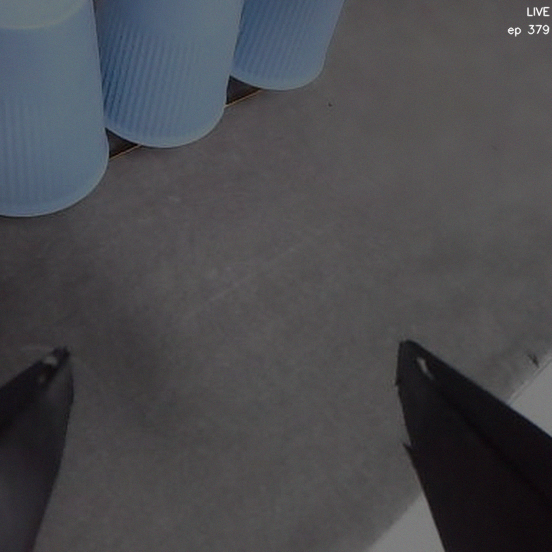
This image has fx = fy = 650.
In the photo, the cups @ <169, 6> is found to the left of the gripper.
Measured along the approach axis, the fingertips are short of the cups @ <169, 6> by 0.185 metres.
